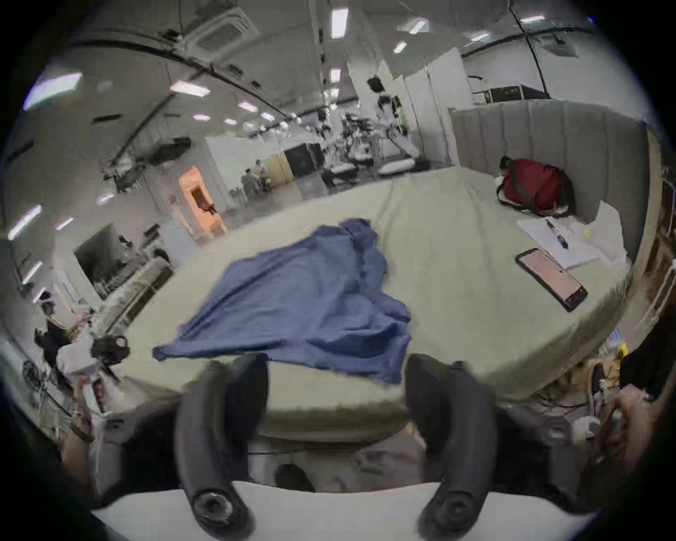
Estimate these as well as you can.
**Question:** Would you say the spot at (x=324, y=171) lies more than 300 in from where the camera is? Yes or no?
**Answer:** no

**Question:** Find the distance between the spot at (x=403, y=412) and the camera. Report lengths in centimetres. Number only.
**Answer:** 19.7

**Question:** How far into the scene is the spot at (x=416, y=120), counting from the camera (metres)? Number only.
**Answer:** 3.108

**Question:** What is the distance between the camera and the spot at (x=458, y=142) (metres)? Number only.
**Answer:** 0.876

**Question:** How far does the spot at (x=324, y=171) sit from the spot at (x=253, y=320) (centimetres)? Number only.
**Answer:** 385.8

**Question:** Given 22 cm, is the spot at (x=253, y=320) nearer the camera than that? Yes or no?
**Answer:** no

